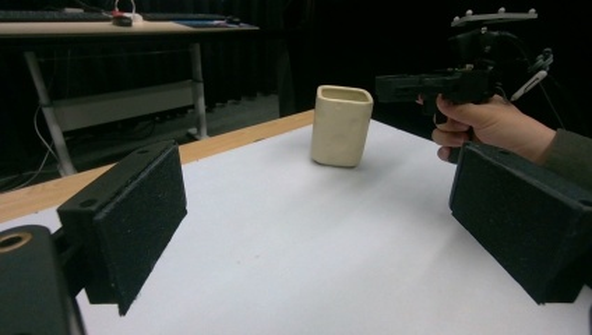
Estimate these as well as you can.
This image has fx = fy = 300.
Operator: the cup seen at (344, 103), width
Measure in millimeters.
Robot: 79
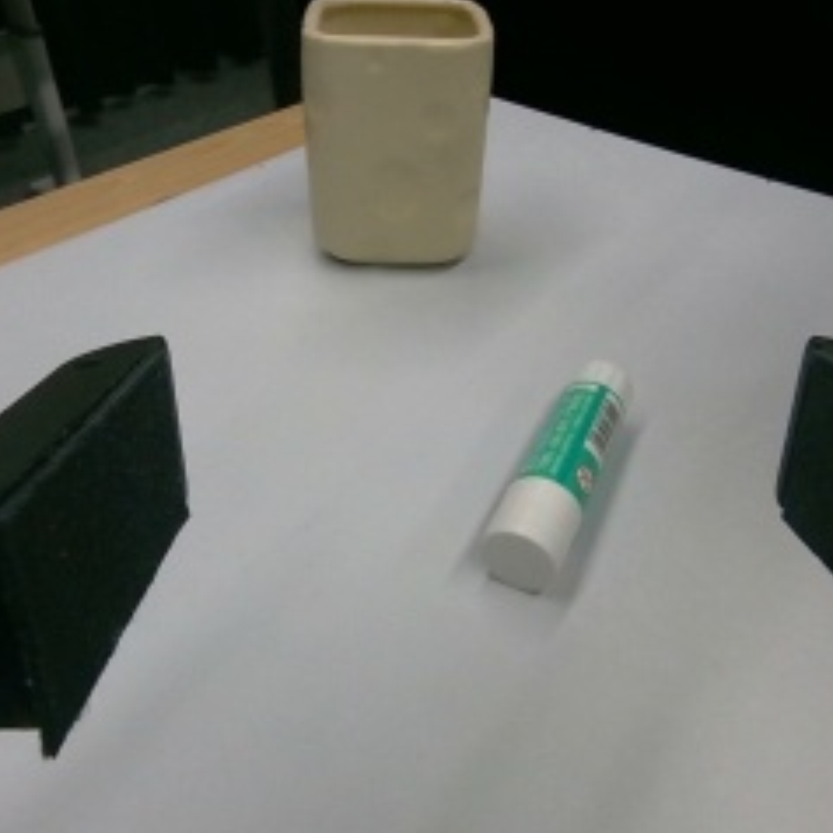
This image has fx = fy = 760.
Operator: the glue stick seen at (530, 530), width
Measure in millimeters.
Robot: 22
